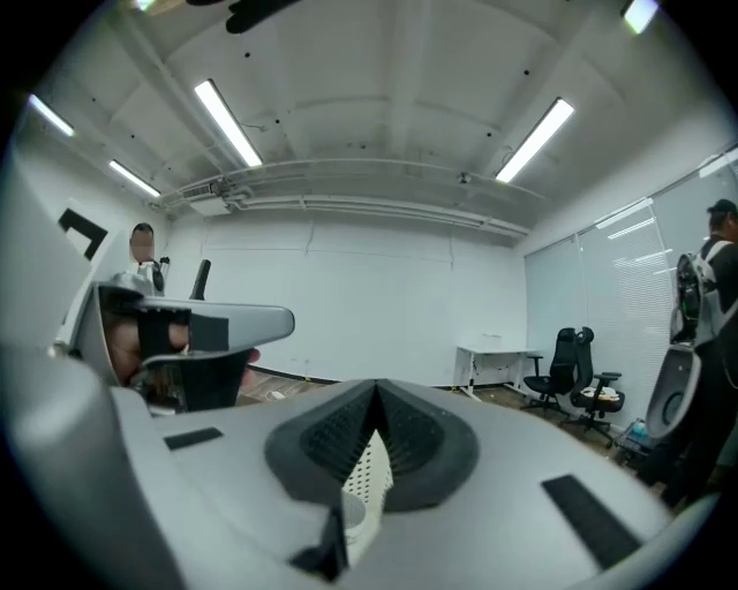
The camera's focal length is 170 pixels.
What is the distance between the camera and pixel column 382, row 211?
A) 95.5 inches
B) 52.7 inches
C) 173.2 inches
A
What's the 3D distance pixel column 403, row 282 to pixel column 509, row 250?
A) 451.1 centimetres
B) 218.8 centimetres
B
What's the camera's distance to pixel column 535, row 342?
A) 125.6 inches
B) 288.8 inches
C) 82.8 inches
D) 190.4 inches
C
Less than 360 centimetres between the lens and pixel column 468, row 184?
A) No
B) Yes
B
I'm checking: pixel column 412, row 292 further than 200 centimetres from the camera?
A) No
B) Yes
B
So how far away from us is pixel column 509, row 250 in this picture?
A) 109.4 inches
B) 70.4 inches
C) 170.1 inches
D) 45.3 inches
A
